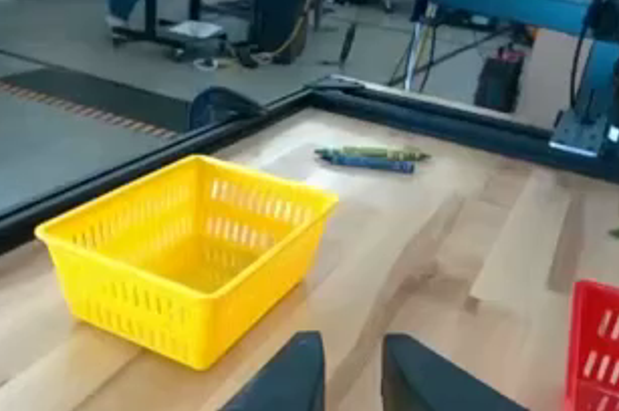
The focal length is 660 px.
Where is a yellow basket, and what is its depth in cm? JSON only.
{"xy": [184, 250], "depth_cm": 44.2}
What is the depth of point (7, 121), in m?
3.031
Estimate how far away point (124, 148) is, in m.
2.879
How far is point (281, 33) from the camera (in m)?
4.566
